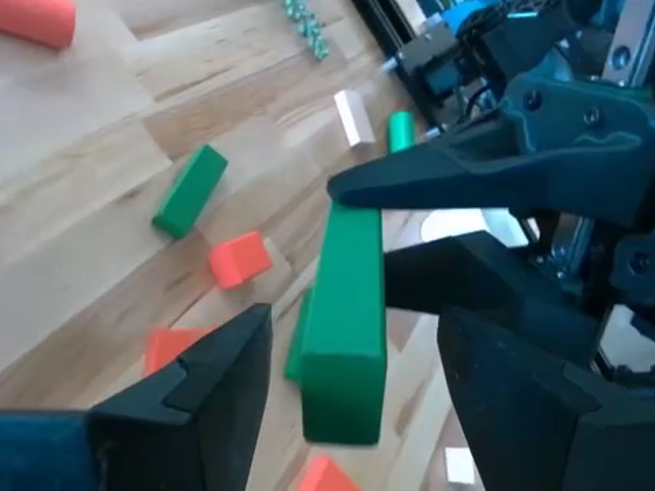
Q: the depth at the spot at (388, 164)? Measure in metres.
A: 0.127 metres.
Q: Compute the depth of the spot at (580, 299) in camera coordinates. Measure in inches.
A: 5.8 inches.
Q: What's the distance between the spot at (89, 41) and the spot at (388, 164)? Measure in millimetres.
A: 292 millimetres.
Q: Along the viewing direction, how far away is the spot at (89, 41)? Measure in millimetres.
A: 314 millimetres.
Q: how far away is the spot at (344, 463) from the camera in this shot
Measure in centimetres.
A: 35.5 centimetres.
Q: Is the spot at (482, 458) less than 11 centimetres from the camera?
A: Yes.
